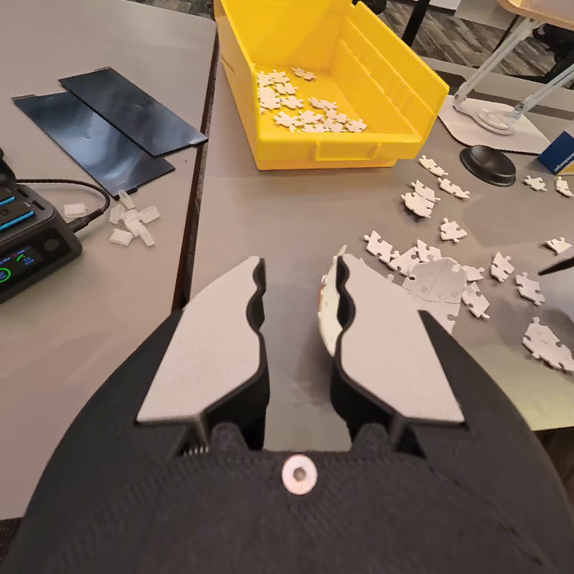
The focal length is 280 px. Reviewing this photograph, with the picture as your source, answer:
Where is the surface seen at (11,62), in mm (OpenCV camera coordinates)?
(-347, -286, 368)

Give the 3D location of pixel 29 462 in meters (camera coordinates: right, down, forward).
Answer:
(-0.150, 0.103, 0.175)

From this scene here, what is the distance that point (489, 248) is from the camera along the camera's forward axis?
1.042 feet

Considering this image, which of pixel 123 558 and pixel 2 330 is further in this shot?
pixel 2 330

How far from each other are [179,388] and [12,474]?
0.18 metres

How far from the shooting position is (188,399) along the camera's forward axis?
6.7cm

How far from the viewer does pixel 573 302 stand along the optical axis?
0.29 m

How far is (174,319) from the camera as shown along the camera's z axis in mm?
91

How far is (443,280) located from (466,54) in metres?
4.20

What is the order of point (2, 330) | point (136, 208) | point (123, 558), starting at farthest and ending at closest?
point (136, 208) → point (2, 330) → point (123, 558)

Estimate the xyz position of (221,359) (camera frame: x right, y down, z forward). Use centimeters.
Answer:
(-1.7, 1.9, 7.7)

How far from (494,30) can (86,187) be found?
19.338ft

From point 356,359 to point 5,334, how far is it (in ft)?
0.83

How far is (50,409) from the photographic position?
0.622 ft

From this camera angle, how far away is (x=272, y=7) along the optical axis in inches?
15.72

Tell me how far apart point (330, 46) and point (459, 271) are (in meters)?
0.47

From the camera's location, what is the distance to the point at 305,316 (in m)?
0.24

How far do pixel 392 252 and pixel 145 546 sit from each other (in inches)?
11.50

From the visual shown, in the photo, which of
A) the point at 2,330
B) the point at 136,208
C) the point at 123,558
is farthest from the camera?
the point at 136,208

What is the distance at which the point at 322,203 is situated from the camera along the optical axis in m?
0.31

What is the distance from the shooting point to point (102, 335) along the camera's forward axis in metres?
0.22

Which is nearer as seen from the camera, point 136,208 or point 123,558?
point 123,558

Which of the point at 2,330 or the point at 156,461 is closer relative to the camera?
the point at 156,461
